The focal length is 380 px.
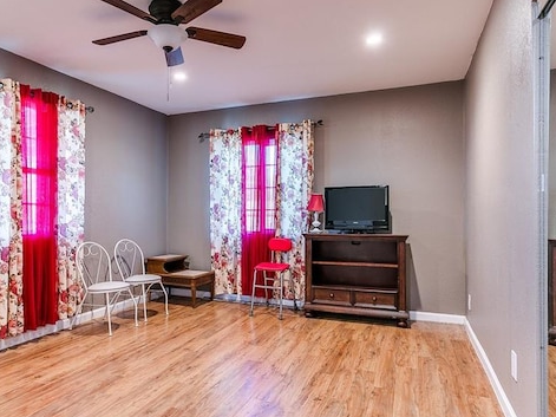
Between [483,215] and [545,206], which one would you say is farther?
[483,215]

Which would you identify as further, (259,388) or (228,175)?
(228,175)

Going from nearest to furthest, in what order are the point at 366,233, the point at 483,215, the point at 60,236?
the point at 483,215
the point at 60,236
the point at 366,233

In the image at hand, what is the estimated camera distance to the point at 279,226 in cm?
481

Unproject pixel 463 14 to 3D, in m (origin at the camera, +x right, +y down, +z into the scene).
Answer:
(1.31, -1.38, 2.86)

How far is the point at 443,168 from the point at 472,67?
1.12 m

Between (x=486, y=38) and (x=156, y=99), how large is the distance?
11.6ft

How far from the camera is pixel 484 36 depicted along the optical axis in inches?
119

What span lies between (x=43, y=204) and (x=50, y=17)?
66.4 inches

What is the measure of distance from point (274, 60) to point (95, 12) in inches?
63.2

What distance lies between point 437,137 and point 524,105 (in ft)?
8.45

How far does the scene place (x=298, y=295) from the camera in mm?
4784

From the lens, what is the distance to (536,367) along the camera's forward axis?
1.75 metres

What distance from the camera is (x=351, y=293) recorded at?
425cm

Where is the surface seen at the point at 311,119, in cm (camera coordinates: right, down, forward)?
(40, -111, 484)

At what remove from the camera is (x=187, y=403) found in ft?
7.67

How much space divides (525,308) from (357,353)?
1.65m

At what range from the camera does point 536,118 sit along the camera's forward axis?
1735 mm

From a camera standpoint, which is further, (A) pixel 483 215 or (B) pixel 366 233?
(B) pixel 366 233

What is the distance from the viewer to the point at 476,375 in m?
2.90

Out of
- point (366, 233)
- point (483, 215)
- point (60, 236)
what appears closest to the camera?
point (483, 215)

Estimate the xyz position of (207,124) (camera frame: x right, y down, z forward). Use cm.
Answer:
(-101, -118, 531)

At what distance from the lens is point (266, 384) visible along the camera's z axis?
2650mm
